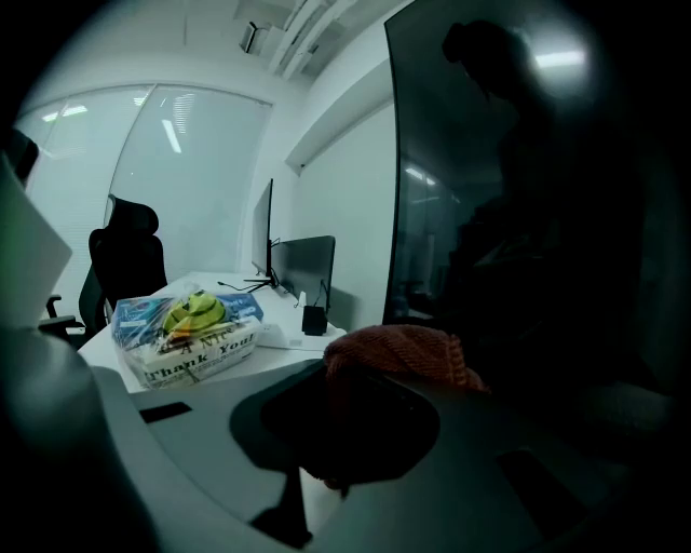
Input: Quick sanity check: the orange-red knit wad at (x=406, y=356) more than 17 cm out from the camera?
a) Yes
b) No
Output: b
Input: Say how far the orange-red knit wad at (x=406, y=356) is from pixel (x=370, y=317).
a) 565 cm
b) 117 cm
c) 257 cm
d) 53 cm
Output: d
Input: Pixel (x=228, y=290) and pixel (x=367, y=287): distance?
a) 63 cm
b) 39 cm
Output: a
